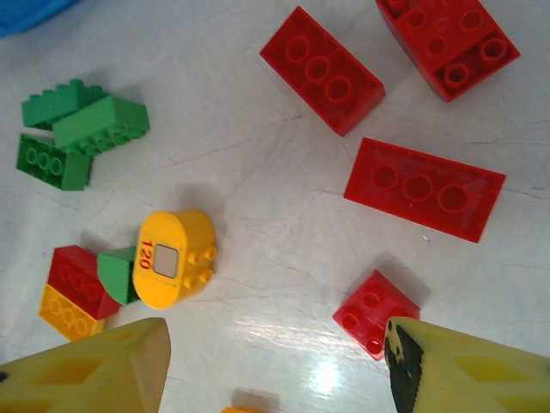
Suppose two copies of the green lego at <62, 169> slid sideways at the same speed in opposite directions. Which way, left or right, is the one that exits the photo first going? left
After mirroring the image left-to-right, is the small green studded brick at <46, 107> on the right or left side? right
